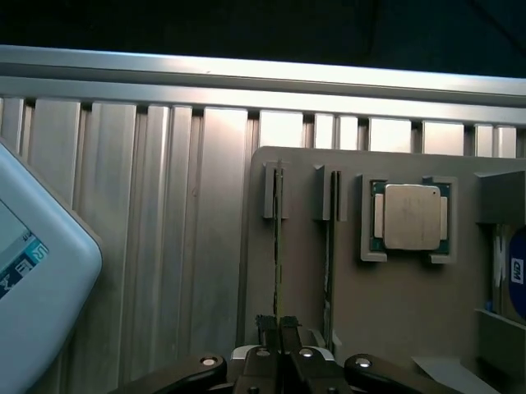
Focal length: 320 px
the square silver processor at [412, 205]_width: 3.7 centimeters.
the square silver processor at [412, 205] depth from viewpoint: 21.1 centimeters.
